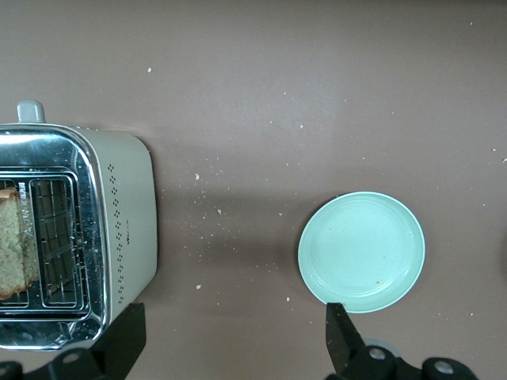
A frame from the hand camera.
**Question:** Ranking the objects by how close they appear to the image's bottom edge, closest first, does the toaster at [81, 181] rank above the bread slice at [18, 252]?
**Answer:** No

**Question:** Would a rightward sideways sweep of the gripper, in the camera's view, be the direction that could clip the toaster at [81, 181]?
**Answer:** No

**Question:** Would pushing the bread slice at [18, 252] toward the gripper mean moving it leftward in the camera's view?
**Answer:** No

**Question:** Would moving the gripper left in the camera's view bring it closer to the toaster at [81, 181]?
**Answer:** Yes

